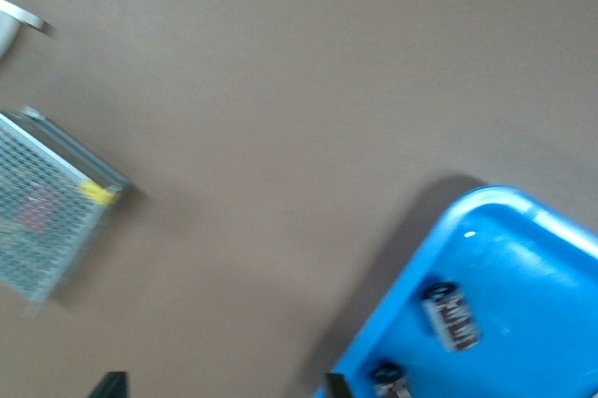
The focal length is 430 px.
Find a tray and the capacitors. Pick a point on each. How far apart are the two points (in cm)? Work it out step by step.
Tray: at (511, 211), depth ≈ 29.2 cm
Capacitors: at (454, 315), depth ≈ 31.1 cm
Gap across the image ≈ 8.1 cm
Depth gap = 31.1 − 29.2 = 1.9 cm
Total distance = √(gap across the image² + depth gap²) = √(8.1² + 1.9²) = 8.3 cm
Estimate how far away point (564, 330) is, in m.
0.338
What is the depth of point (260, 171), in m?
0.327
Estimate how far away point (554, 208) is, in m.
0.318
